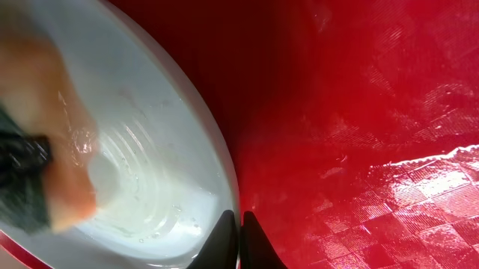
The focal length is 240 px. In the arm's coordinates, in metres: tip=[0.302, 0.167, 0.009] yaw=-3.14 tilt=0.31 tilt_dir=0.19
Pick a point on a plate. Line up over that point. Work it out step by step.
Plate: at (162, 171)
Going straight down, the gripper lands at: (247, 196)
Offset right in the picture: about -0.040 m
Offset up in the picture: about 0.008 m
Picture right, in the arm's axes = (cos(yaw), sin(yaw)) = (cos(-3.14), sin(-3.14)) = (-1.000, -0.002)
Picture up, in the arm's axes = (-sin(yaw), cos(yaw)) = (0.002, -1.000)
Move = offset right * picture right + offset up * picture up = -0.040 * (-1.000, -0.002) + 0.008 * (0.002, -1.000) = (0.040, -0.008) m
New position = tip + move = (0.302, 0.167) + (0.040, -0.008) = (0.342, 0.159) m
Length of the move = sqrt(0.040^2 + (-0.008)^2) = 0.041 m
Lined up already (within 0.02 m)? 0.041 >= 0.02, so no
